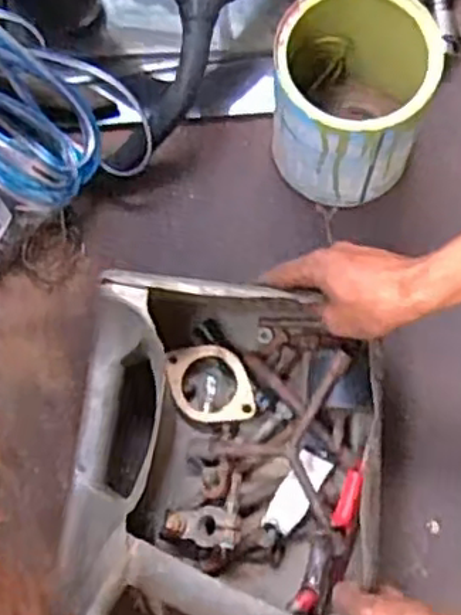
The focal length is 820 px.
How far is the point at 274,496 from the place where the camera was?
2.156 feet

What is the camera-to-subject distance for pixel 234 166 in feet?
2.57

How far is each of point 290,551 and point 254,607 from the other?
9.0 cm

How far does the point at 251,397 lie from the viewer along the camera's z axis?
0.69 metres

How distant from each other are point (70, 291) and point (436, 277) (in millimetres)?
360

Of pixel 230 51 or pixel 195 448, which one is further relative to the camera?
pixel 230 51

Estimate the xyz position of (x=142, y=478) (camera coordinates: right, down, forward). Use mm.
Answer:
(-65, 127, 631)

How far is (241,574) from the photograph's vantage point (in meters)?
0.67

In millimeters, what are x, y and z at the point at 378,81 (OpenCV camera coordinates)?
(143, -219, 770)

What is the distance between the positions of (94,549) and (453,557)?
28.9 centimetres

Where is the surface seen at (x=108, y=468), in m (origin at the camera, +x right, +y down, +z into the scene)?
(-0.095, 0.126, 0.663)

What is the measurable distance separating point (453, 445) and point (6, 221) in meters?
0.44

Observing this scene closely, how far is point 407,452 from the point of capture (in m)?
0.70

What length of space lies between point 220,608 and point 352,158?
1.152 feet

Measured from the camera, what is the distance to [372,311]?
0.57 m

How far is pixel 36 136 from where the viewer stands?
763 mm

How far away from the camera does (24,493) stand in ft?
2.33

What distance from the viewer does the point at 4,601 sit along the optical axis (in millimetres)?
683

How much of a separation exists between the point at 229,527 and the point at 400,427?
174mm

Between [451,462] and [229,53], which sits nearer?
[451,462]
